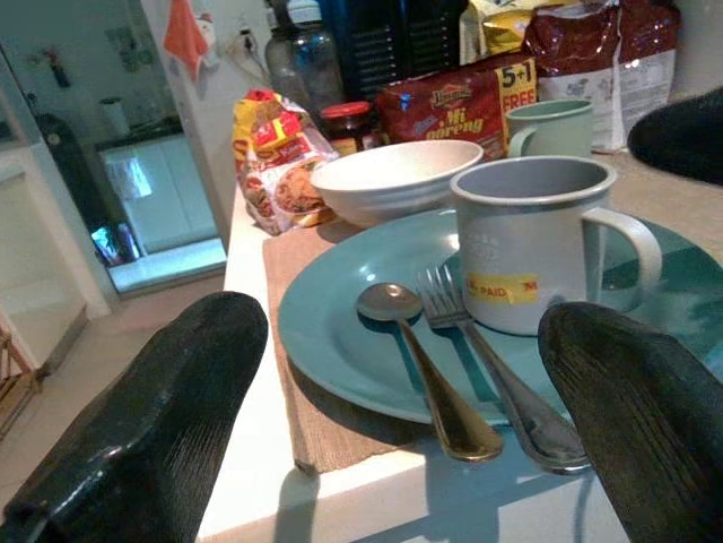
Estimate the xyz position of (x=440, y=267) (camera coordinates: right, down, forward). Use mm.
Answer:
(51, -3, 320)

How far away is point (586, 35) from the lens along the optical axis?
50.9 centimetres

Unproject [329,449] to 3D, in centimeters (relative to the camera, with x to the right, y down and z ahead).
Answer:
(-1.7, 8.0, 20.7)

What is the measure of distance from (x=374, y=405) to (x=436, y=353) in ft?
0.226

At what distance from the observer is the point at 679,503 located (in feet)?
0.206

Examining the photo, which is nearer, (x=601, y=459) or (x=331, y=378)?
(x=601, y=459)

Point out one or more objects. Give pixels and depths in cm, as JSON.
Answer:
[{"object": "teal plate", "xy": [340, 328], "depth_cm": 27.0}]

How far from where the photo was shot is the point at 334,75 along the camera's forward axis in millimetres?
588

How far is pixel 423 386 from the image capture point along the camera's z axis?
0.211 metres

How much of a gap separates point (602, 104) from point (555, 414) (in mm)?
485

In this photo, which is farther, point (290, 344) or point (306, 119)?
point (306, 119)

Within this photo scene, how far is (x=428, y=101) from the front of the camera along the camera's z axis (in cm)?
50.5

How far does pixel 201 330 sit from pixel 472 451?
0.338ft

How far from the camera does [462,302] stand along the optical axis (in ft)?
0.907

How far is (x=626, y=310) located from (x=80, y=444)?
0.787 ft

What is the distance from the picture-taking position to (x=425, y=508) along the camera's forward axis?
20.8cm

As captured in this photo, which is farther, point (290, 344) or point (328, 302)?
point (328, 302)

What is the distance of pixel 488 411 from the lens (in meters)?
0.179
